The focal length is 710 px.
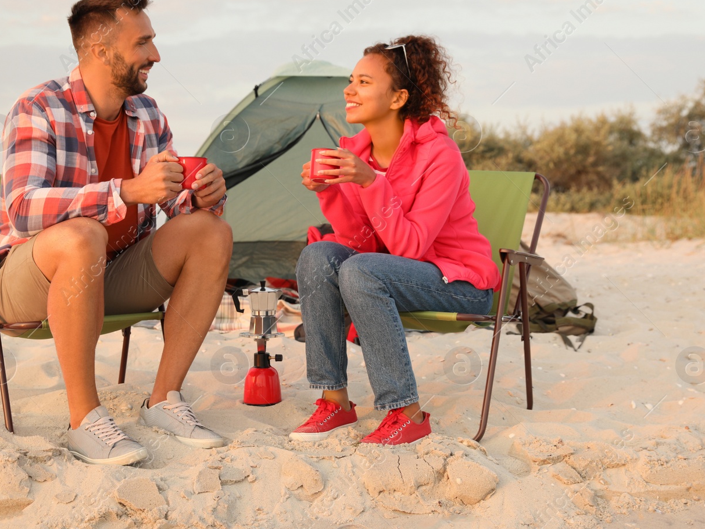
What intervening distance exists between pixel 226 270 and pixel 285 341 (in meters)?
1.45

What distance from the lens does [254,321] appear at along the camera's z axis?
2.88 m

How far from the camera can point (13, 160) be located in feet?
7.32

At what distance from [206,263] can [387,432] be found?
0.82 metres

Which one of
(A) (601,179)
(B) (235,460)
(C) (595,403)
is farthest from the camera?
(A) (601,179)

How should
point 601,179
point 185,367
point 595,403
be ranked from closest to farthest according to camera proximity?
point 185,367
point 595,403
point 601,179

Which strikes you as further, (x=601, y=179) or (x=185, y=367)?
(x=601, y=179)

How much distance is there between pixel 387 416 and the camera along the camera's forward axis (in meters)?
2.35

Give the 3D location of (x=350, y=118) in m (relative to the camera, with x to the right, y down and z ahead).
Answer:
(-0.01, -0.53, 2.58)

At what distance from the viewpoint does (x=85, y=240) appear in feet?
6.90

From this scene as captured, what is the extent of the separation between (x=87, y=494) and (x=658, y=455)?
168cm

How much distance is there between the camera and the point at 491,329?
4.12 metres

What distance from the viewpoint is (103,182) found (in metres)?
2.18

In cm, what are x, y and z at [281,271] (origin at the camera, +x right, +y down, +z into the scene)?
(-50, 5, 497)

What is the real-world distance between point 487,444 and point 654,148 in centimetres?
1009

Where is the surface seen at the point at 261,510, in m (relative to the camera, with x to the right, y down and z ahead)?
(-0.24, 0.64, 1.87)

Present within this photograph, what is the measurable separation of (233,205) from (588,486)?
366cm

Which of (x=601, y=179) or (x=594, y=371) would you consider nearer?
(x=594, y=371)

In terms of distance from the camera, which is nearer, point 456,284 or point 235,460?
point 235,460

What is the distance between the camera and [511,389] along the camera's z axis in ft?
10.1

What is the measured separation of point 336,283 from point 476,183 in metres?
1.03

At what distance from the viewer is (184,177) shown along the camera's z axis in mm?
2192

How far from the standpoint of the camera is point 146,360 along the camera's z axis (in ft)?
11.2
